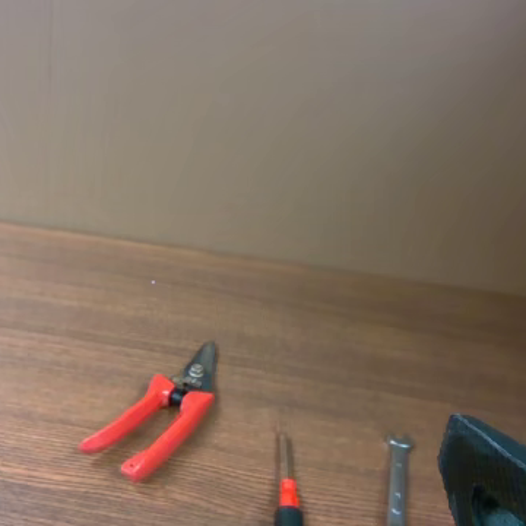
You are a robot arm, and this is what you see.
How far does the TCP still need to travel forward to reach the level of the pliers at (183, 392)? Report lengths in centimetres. 22.1 cm
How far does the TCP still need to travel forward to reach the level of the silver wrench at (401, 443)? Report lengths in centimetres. 20.2 cm
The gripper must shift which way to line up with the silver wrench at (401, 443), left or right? right
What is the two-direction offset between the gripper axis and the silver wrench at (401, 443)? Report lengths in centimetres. right 14.5 cm, then down 20.7 cm
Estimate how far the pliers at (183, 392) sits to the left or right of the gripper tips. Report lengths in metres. left 0.023 m
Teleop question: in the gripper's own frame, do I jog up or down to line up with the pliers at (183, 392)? down
